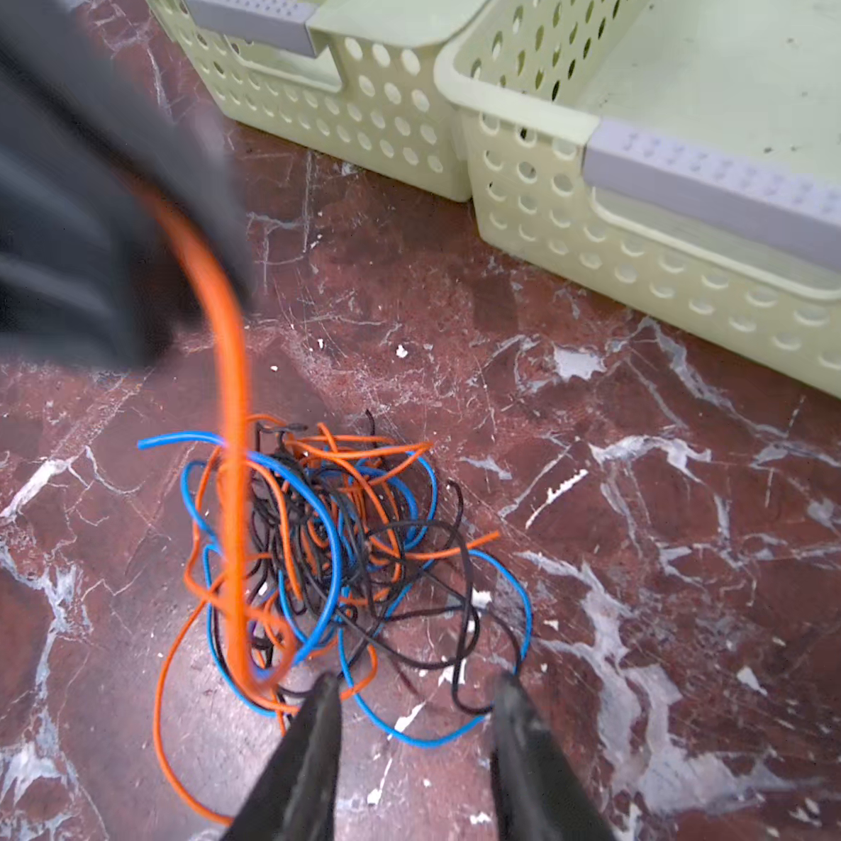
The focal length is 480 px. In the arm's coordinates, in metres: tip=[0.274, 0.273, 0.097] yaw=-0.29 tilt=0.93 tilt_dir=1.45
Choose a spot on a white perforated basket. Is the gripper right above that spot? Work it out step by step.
White perforated basket: at (316, 69)
Going straight down, the gripper lands at: (465, 681)
Error right in the picture ≈ -0.051 m
Error up in the picture ≈ 0.232 m
Picture right, in the arm's axes = (cos(yaw), sin(yaw)) = (cos(-0.29), sin(-0.29)) = (0.958, -0.286)
Picture up, in the arm's axes = (-sin(yaw), cos(yaw)) = (0.286, 0.958)
Move = error right × picture right + error up × picture up = -0.051 × (0.958, -0.286) + 0.232 × (0.286, 0.958) = (0.017, 0.237) m
New position = tip + move = (0.274, 0.273) + (0.017, 0.237) = (0.291, 0.510) m
Distance to move = √(0.017² + 0.237²) = 0.238 m
Lined up (within 0.02 m)? 0.238 ≥ 0.02, so no
